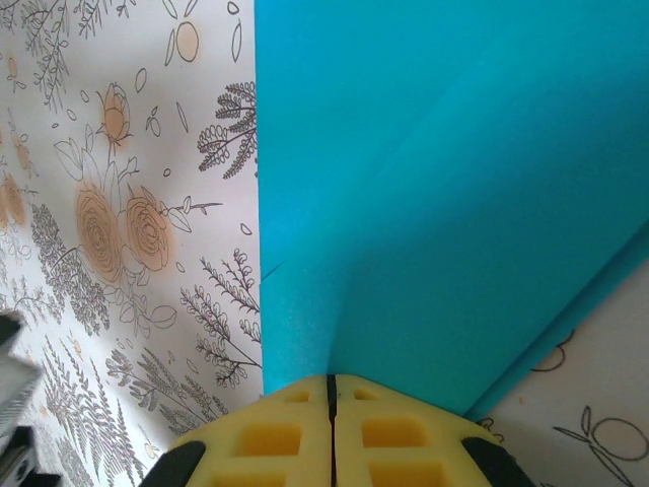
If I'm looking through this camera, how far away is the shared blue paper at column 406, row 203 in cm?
7.1cm

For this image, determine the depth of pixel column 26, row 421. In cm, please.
37.1cm

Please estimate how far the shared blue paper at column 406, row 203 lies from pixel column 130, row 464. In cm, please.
22.0cm

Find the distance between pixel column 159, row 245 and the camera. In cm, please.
13.1cm

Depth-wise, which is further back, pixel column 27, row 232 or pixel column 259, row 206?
Pixel column 27, row 232

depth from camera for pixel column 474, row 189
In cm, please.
6.3cm

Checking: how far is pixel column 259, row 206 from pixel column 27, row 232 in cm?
19.9cm

